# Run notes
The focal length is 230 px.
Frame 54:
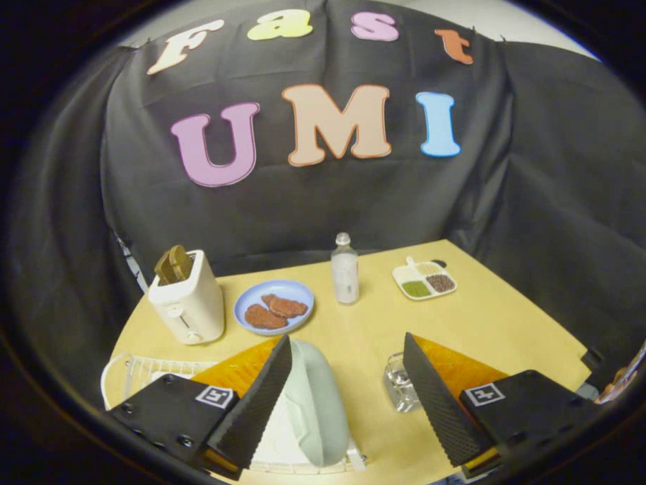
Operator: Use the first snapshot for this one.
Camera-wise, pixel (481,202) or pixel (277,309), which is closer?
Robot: Pixel (277,309).
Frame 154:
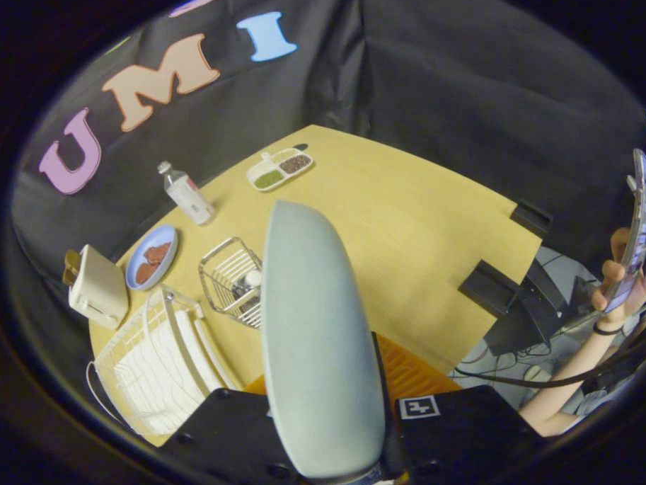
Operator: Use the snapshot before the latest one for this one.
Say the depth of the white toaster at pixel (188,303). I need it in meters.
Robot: About 0.387 m.
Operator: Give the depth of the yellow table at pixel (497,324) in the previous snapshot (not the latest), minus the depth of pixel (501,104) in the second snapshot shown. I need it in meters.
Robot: -0.092 m.
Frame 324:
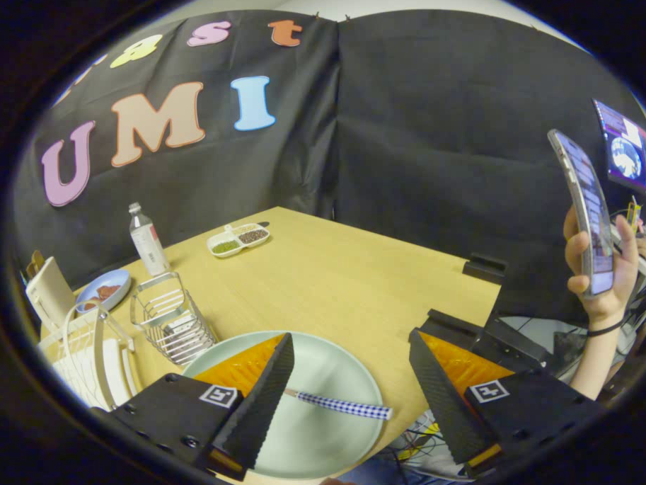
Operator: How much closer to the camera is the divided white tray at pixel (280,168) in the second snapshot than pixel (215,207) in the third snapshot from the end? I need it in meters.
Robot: 0.187 m.
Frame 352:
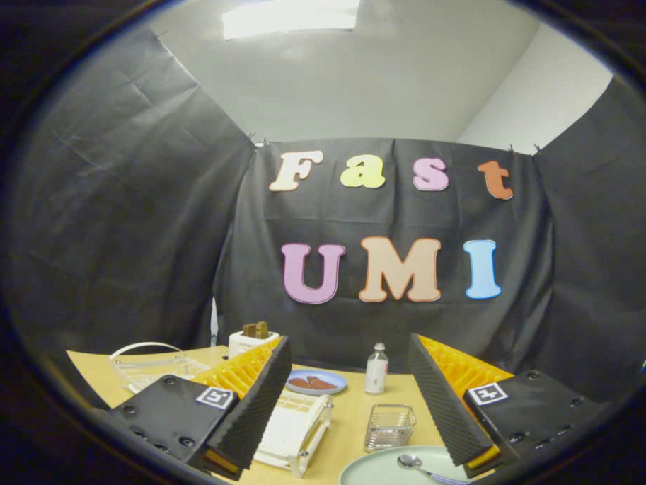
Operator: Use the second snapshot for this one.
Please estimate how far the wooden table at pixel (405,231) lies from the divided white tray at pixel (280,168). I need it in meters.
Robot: About 0.389 m.
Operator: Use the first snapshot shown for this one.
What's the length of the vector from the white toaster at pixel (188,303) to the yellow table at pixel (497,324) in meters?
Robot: About 0.705 m.
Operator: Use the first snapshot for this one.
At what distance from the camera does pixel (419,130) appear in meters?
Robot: About 0.771 m.
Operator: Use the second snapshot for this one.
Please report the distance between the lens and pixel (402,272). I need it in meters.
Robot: About 0.321 m.
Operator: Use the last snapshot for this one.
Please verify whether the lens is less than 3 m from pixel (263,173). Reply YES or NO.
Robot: YES.
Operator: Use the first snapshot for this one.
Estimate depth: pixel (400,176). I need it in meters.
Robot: About 0.846 m.
